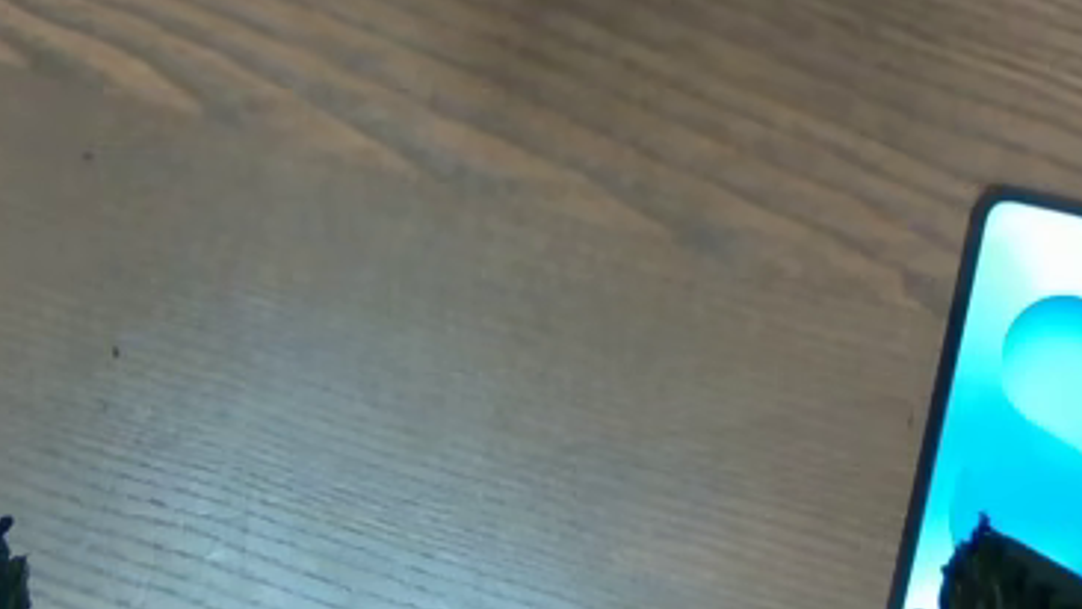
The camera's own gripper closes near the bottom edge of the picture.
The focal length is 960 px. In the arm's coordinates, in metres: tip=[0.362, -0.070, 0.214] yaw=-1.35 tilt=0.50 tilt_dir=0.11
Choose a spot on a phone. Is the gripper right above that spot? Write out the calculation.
Phone: at (1045, 433)
Spot straight below the gripper: (441, 375)
Offset right in the picture: about 0.199 m
Offset up in the picture: about -0.017 m
Picture right, in the arm's axes = (cos(yaw), sin(yaw)) = (cos(-1.35), sin(-1.35)) = (0.219, -0.976)
Picture up, in the arm's axes = (-sin(yaw), cos(yaw)) = (0.976, 0.219)
Move = offset right * picture right + offset up * picture up = 0.199 * (0.219, -0.976) + (-0.017) * (0.976, 0.219) = (0.027, -0.198) m
Goal = tip + move = (0.362, -0.070) + (0.027, -0.198) = (0.389, -0.268) m
Distance to move = sqrt(0.027^2 + (-0.198)^2) = 0.200 m
Lined up (within 0.02 m)? 0.200 >= 0.02, so no
